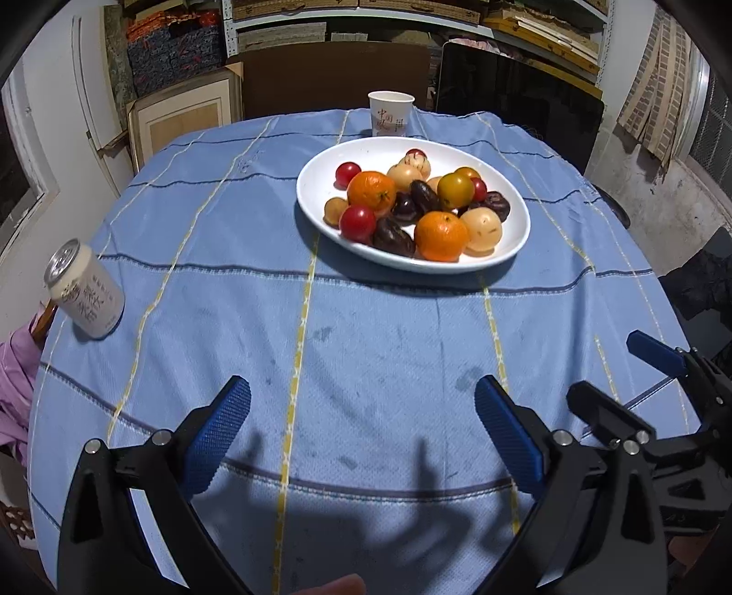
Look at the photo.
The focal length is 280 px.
* **pixel (575, 246) depth from viewpoint:** 27.6 cm.
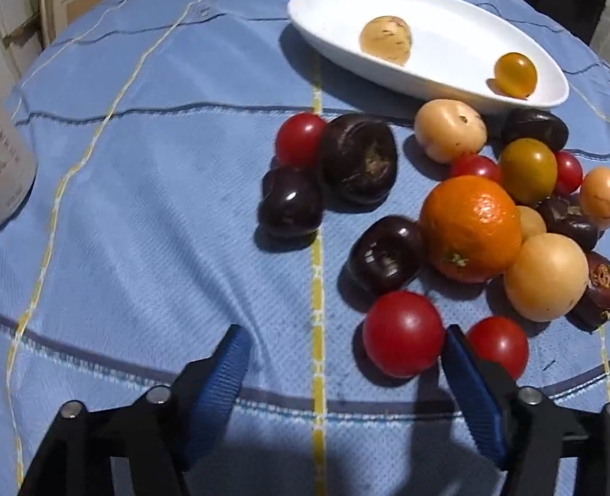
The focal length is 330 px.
* **pixel (574, 315) depth from viewpoint:** 12.8 cm.
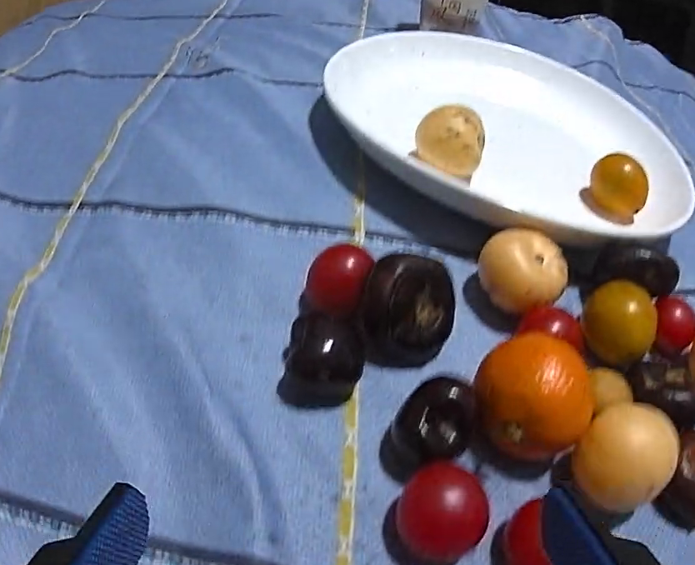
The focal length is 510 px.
* **pixel (340, 281) depth from viewpoint:** 20.3 cm.
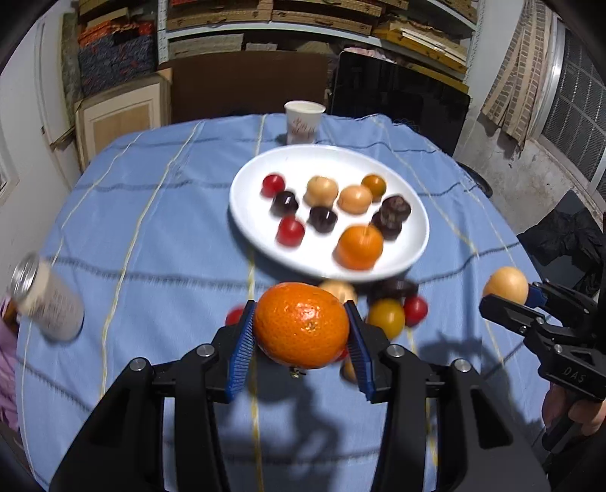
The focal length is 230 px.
* **pixel (134, 130) depth from viewpoint:** 88.3 cm.
